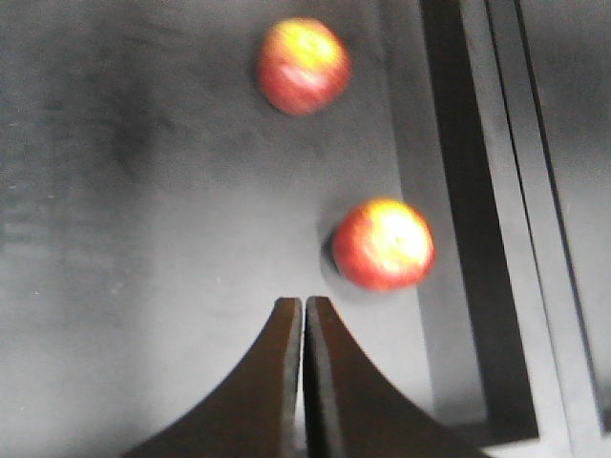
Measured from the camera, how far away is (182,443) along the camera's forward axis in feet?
0.19

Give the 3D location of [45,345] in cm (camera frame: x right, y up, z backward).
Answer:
(-21.0, -10.2, -36.9)

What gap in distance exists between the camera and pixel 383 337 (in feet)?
1.34

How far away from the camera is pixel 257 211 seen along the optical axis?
416 millimetres

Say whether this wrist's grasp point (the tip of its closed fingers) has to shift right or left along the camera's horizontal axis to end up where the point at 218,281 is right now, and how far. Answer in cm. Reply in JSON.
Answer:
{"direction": "left", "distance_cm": 8.0}

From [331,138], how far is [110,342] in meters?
0.26

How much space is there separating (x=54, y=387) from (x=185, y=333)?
0.10m

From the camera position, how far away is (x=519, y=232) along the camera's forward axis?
379 millimetres

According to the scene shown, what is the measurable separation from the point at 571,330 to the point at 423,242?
5.61 inches

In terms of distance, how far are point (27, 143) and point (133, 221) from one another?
111mm

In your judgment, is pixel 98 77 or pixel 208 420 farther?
pixel 98 77

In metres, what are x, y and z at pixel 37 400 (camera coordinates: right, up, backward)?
(-0.212, -0.142, -0.361)

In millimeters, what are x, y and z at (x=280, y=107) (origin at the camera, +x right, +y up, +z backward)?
(-28, 96, -412)

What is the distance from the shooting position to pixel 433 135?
1.496ft

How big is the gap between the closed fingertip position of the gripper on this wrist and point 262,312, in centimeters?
28.6

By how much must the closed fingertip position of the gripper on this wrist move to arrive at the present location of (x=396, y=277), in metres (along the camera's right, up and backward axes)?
(0.063, -0.016, -0.230)

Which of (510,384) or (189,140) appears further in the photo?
(189,140)

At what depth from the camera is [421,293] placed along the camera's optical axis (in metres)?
0.42

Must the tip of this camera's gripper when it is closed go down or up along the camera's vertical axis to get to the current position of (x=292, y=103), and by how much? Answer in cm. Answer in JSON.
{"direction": "up", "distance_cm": 12.5}

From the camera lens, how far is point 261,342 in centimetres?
9.1

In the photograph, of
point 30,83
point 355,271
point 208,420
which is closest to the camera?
point 208,420

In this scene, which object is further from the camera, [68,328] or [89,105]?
[89,105]

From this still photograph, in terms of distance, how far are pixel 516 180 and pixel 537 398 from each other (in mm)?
168

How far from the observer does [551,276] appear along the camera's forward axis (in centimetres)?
38.1

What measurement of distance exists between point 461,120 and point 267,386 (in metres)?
0.39

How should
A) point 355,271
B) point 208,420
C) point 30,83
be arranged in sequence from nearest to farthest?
1. point 208,420
2. point 355,271
3. point 30,83

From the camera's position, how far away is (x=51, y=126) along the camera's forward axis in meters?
0.40
